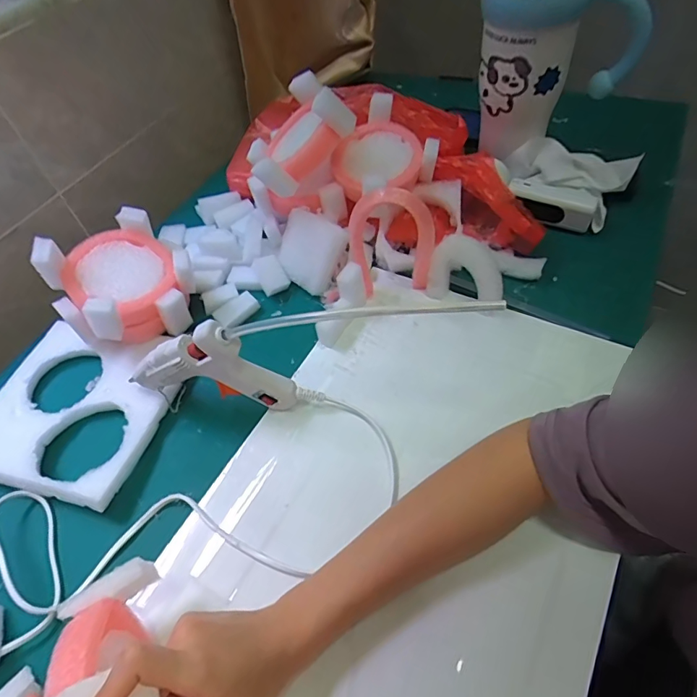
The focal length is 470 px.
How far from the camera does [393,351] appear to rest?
0.457 metres

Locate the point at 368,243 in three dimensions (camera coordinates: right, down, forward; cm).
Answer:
(2.3, -12.3, 54.6)

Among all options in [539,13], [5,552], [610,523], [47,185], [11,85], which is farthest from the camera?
[47,185]

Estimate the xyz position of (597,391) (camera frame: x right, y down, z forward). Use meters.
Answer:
(0.220, 0.038, 0.414)

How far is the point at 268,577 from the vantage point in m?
0.346

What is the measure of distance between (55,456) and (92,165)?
429mm

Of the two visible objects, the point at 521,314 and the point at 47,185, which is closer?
the point at 521,314

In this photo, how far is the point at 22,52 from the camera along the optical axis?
21.30 inches

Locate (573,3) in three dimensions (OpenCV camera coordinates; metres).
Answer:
(0.216, -0.330, 0.450)

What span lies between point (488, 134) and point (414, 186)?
12.6cm

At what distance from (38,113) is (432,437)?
612 millimetres

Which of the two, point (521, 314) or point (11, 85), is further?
point (11, 85)

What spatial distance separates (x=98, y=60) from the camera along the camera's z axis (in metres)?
0.615

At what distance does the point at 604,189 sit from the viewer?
54.8cm

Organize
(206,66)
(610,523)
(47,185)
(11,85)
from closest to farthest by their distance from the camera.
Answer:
(610,523) < (11,85) < (47,185) < (206,66)

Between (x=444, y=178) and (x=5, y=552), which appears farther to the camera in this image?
(x=444, y=178)

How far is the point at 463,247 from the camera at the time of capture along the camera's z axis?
18.06 inches

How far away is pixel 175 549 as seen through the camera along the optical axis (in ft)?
1.206

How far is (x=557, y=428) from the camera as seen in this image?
1.010 feet

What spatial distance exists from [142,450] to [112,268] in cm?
18.2

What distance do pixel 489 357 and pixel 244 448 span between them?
0.240 meters

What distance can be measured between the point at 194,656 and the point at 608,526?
0.269 metres

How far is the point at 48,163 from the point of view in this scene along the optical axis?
0.610 metres
